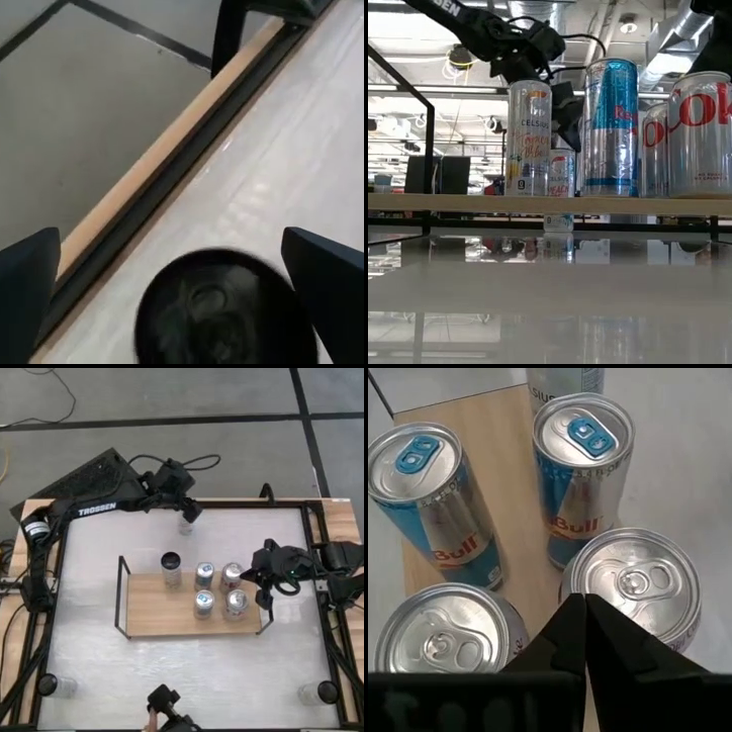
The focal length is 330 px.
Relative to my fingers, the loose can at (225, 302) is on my right.
